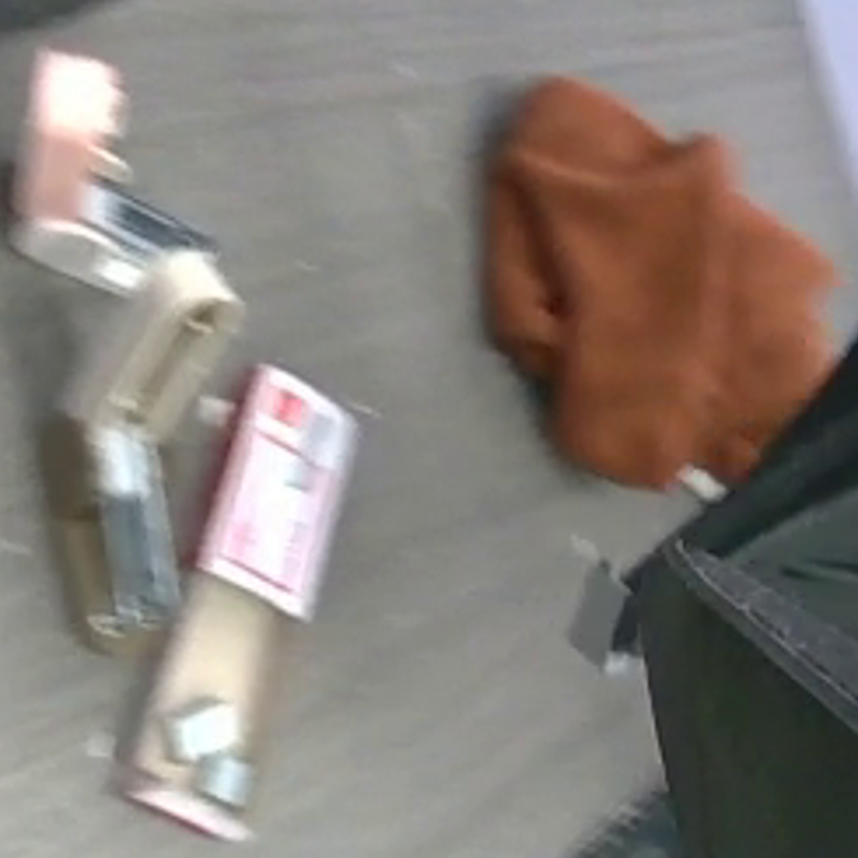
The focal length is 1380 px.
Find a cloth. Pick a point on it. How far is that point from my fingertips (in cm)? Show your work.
Where the fingertips would meet: pixel (280, 561), depth ≈ 14.9 cm
Cloth: pixel (656, 295), depth ≈ 52.1 cm
Forward = object depth - fingertip depth = 52.1 - 14.9 = 37.2 cm
Right of the fingertips ≈ 13.7 cm
Down from the fingertips ≈ -5.8 cm
Distance = √(forward² + right² + down²) = √(37.2² + 13.7² + (-5.8)²) = 40.1 cm
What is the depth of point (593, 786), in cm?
50.8
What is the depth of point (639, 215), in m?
0.520
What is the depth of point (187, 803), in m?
0.380
